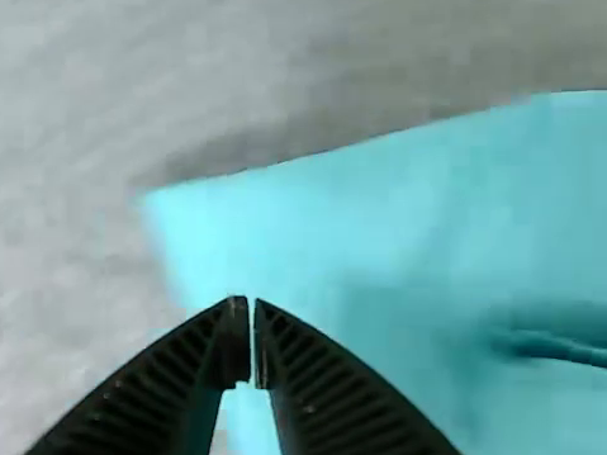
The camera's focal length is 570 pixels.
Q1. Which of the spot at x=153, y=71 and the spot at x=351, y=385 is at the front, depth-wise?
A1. The spot at x=351, y=385, I think.

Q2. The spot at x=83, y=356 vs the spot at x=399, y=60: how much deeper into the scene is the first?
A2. 26 millimeters farther.

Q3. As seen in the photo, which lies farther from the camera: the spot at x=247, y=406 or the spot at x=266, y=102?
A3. The spot at x=247, y=406 is the farther one.

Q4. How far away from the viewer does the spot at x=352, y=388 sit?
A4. Close to 98 millimeters.

